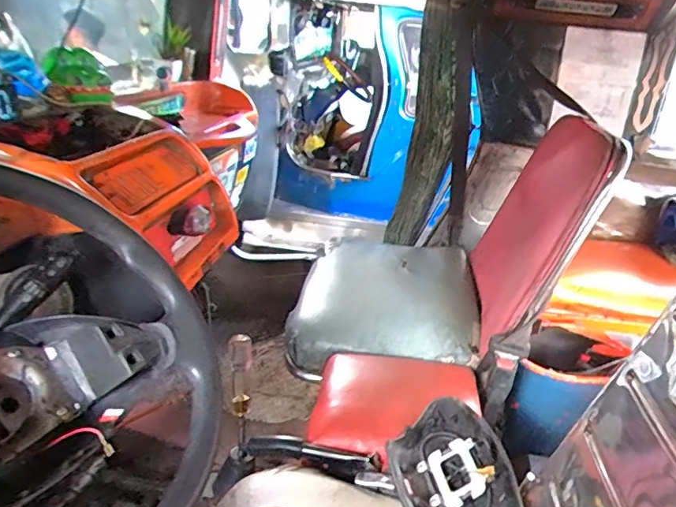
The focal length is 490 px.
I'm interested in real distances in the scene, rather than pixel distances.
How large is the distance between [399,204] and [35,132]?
3.535 feet

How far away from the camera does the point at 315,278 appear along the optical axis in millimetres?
1258

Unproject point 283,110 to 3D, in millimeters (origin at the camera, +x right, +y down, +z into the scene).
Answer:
(-270, -752, 2593)

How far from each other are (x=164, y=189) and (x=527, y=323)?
68.1 cm

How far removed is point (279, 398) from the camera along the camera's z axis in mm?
1372

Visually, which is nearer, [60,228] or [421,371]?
[60,228]

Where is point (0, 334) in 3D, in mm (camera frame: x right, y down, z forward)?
(-304, 73, 497)

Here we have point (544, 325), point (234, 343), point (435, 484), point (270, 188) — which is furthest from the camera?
point (270, 188)

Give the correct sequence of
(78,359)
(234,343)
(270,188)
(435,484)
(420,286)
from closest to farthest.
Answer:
(78,359) → (435,484) → (234,343) → (420,286) → (270,188)

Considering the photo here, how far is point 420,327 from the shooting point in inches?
42.10

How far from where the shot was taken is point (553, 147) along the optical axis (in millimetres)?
1137

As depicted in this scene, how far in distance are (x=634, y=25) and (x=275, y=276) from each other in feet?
4.25

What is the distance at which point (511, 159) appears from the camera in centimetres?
142.4

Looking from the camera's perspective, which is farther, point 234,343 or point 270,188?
point 270,188

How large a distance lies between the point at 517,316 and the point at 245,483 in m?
0.55

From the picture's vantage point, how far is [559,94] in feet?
4.30

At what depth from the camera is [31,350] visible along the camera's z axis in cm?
49.3

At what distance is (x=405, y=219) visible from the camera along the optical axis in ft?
5.27

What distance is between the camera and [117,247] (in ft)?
1.78

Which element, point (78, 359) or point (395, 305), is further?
point (395, 305)

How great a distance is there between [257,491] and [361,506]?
0.15m

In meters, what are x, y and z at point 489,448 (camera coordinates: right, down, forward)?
(0.230, 0.291, 0.721)

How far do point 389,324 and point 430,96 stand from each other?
74.2cm
